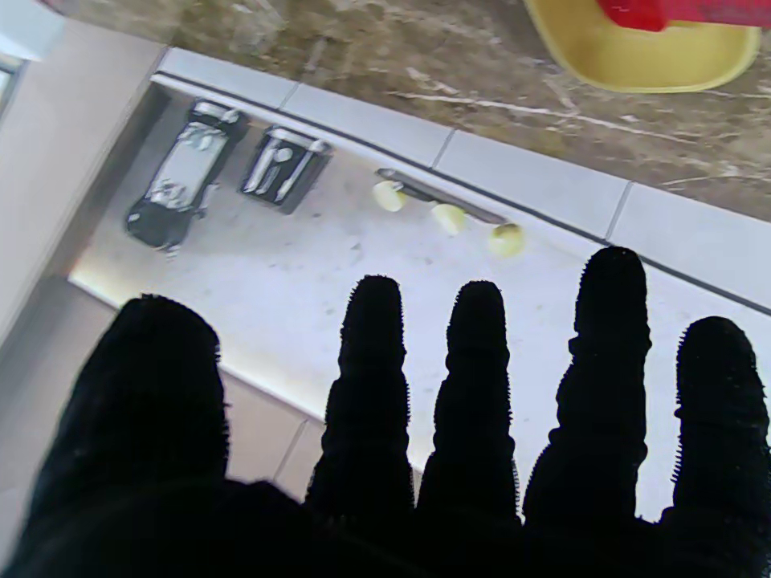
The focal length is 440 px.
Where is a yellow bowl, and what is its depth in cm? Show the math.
Location: (684, 59)
Endpoints: (540, 34), (746, 69)
Size in the image = √((746 − 540)² + (69 − 34)²) = 209 px
True size ≈ 9.4 cm
Depth = focal length × true size ÷ size in the image = 440 × 9.4 ÷ 209 = 19.8 cm
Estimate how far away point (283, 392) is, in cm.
54.0
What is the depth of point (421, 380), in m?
0.519
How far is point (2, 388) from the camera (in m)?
0.613
